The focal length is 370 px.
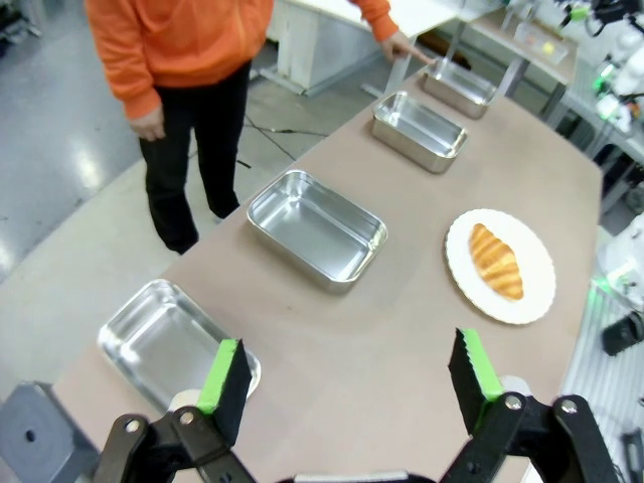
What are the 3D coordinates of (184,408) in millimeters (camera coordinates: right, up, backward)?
(-42, -49, -98)

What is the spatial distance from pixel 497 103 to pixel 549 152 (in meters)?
0.202

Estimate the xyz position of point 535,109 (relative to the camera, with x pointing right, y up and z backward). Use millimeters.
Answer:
(1850, 1191, -2626)

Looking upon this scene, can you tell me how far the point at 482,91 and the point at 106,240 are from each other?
5.270 feet

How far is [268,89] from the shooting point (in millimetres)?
2169

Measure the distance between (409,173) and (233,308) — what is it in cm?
40.5

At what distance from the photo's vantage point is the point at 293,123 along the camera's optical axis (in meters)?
2.015

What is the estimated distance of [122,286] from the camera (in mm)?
1392

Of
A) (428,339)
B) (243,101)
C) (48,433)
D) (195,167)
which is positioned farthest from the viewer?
(195,167)

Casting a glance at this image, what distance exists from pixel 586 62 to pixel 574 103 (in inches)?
27.97

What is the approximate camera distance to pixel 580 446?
0.071 meters

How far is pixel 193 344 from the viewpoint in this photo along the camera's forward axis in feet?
1.447

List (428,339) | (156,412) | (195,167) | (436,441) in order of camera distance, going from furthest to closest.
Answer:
(195,167)
(428,339)
(436,441)
(156,412)

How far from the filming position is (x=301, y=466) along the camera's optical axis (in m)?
0.383

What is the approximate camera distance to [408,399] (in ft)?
1.461

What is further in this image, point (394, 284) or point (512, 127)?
point (512, 127)

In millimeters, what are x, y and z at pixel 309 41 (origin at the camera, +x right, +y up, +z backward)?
(-73, 1194, -1897)

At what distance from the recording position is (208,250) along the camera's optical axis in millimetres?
516

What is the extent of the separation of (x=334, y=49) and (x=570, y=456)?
93.71 inches

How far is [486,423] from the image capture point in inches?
3.39

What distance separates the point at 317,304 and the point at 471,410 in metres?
0.395

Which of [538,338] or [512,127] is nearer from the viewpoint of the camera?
[538,338]

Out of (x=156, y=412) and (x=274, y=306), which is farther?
(x=274, y=306)
